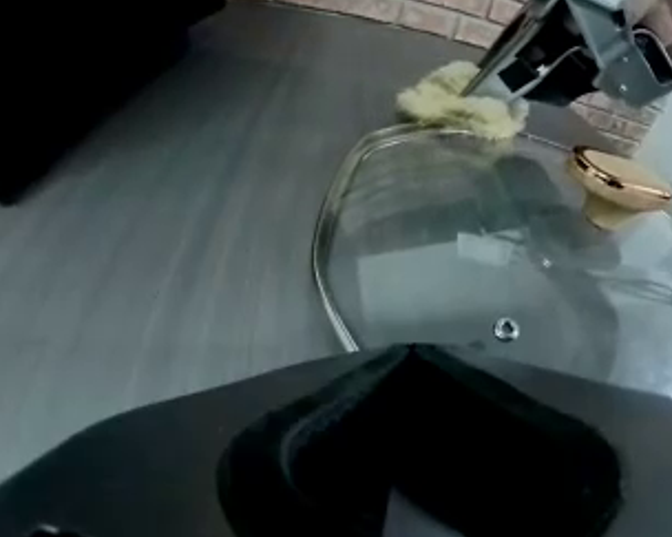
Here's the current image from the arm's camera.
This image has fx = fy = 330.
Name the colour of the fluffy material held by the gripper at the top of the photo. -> It is pale yellow.
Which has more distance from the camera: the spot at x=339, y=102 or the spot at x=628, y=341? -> spot at x=339, y=102
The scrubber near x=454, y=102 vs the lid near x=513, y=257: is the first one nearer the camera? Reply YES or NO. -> NO.
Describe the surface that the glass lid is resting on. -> A grey, wood-grained surface
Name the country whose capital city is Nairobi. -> Nairobi is the capital of Kenya.
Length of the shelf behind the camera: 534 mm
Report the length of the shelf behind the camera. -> The shelf behind the camera is 534 mm long.
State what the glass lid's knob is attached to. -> The knob is on top of the glass lid.
